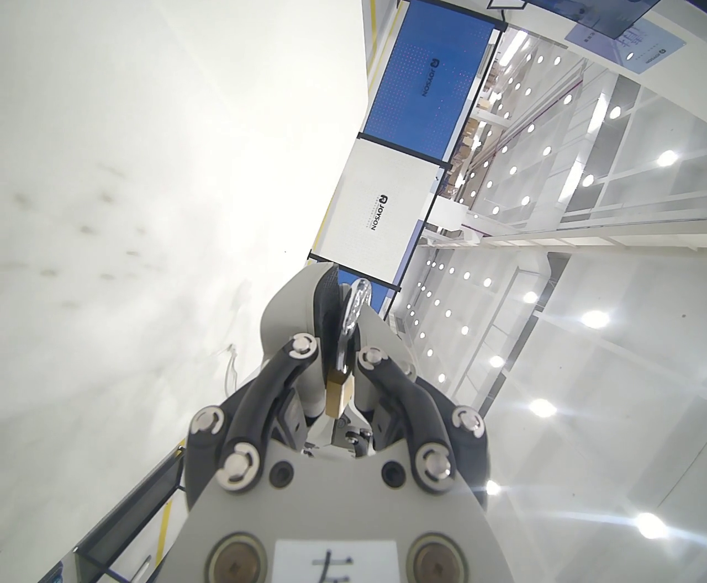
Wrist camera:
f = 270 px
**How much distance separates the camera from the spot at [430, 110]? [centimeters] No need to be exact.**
About 258 cm.

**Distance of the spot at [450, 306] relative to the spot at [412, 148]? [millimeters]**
Best guess: 11193 mm.

